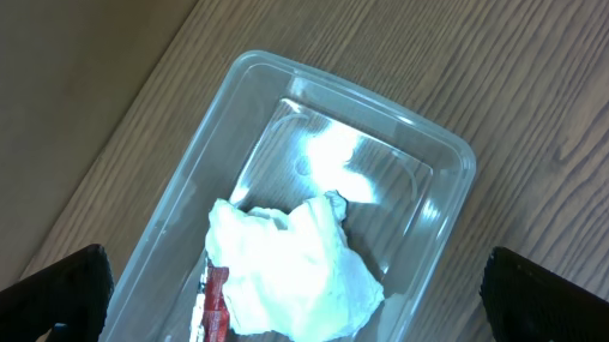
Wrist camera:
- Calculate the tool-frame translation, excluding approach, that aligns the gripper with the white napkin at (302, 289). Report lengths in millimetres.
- 5 millimeters to the right / 180 millimeters down.
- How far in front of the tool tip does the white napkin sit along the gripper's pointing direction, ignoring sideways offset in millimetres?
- 158 millimeters.
